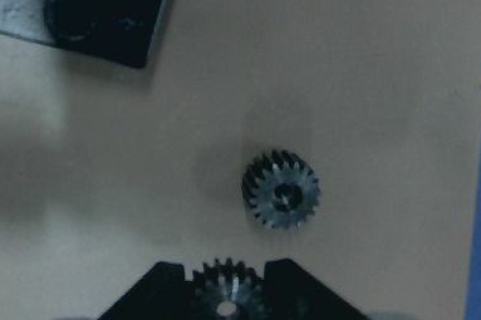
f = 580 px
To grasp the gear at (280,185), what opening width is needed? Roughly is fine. 2 cm
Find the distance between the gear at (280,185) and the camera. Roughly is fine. 17 cm
